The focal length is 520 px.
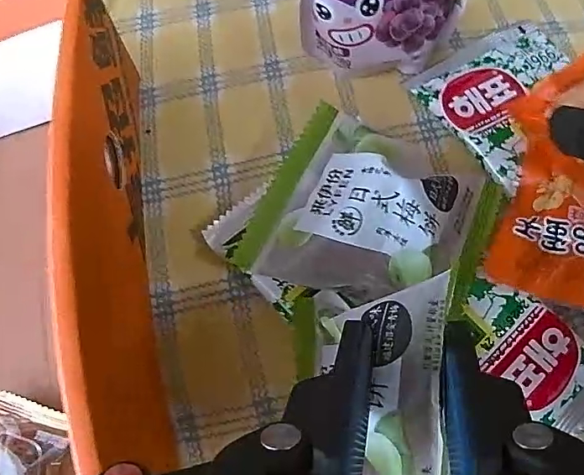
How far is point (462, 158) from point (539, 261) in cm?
6.0

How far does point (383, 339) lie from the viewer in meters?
0.121

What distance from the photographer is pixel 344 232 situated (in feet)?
0.518

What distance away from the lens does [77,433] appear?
102 millimetres

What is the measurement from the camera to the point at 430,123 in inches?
8.19

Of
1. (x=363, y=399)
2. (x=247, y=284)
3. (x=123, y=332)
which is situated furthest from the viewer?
(x=247, y=284)

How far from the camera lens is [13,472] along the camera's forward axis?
0.144 meters

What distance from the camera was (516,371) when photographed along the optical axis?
0.158 meters

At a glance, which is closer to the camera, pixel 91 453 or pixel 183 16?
pixel 91 453

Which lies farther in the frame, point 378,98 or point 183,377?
point 378,98

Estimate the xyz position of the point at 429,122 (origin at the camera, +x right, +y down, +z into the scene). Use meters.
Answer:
(0.057, -0.048, 0.208)

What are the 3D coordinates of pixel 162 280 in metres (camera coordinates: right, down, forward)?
(-0.050, 0.017, 0.193)

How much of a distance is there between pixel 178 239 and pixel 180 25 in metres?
0.110

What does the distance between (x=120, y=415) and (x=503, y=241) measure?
0.436ft

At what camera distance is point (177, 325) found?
187 millimetres

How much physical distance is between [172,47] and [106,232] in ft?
0.400

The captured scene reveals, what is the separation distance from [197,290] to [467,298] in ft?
0.320

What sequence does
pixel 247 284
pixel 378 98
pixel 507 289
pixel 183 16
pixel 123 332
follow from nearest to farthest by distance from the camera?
pixel 123 332, pixel 507 289, pixel 247 284, pixel 378 98, pixel 183 16

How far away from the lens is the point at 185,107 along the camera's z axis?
220 millimetres

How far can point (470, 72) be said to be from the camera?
0.676 ft

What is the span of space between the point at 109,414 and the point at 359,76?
170 millimetres

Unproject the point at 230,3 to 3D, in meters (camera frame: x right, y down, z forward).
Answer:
(-0.035, -0.114, 0.238)

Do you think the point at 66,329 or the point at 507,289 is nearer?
the point at 66,329
